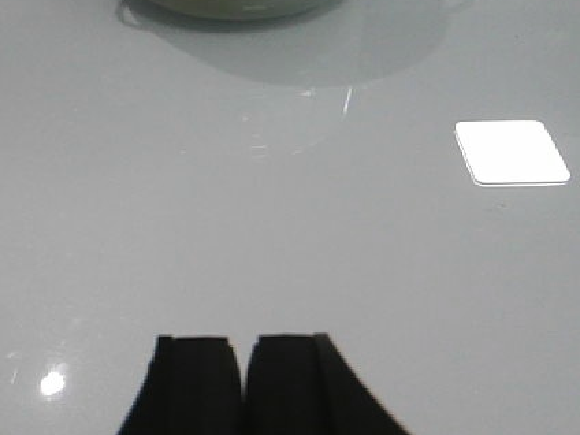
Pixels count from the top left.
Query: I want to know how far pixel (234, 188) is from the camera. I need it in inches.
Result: ~17.1 in.
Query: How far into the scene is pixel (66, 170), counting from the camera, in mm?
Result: ~443 mm.
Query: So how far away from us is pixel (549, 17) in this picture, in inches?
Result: ~24.2 in.
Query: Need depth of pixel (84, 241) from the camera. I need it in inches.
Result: ~15.7 in.
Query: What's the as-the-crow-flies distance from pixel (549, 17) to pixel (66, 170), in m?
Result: ~0.440 m.
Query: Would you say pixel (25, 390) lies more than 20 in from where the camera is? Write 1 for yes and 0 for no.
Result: 0
